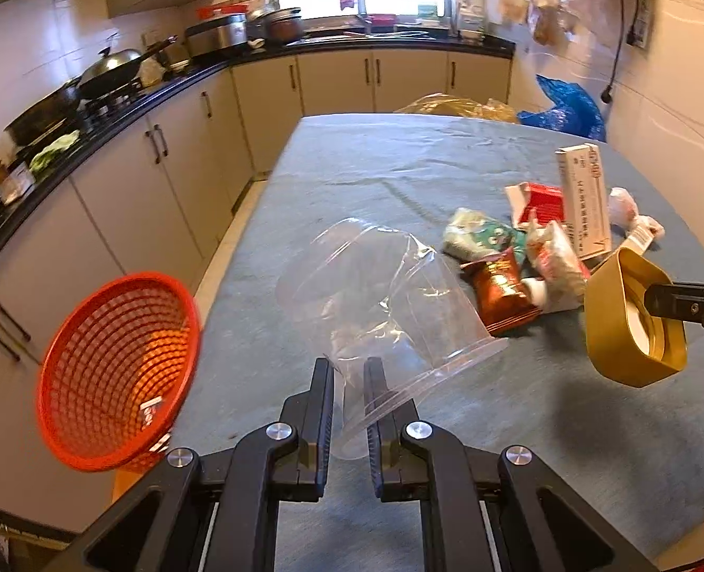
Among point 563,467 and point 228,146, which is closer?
point 563,467

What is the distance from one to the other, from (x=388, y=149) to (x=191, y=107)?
1.06 m

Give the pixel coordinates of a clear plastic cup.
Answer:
[383,297]

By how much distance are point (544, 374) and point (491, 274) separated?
0.285ft

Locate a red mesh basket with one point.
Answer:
(114, 370)

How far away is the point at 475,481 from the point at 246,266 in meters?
0.26

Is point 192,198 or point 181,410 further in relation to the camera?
point 192,198

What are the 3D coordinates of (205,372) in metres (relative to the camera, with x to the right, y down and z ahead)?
(-0.107, 0.063, 0.213)

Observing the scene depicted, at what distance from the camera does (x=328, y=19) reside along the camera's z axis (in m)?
1.54

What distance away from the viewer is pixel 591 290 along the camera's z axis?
13.1 centimetres

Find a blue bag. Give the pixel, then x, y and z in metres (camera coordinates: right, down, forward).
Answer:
[561, 108], at (0.625, -0.526, 0.702)

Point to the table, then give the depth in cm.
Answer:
(404, 165), 40.6 cm

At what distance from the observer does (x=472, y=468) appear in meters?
0.07

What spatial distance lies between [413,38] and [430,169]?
54.03 inches

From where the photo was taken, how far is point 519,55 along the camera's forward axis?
1.08m

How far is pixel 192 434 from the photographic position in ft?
0.59

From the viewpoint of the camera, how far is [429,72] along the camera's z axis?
1289 mm

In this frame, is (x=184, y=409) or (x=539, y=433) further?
(x=184, y=409)

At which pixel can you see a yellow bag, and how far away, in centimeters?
(456, 105), 94.1 centimeters

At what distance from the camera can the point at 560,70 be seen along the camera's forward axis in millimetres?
794

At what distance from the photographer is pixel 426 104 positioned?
0.97 metres

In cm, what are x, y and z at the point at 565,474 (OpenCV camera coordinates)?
(13.8, 12.1, 14.7)
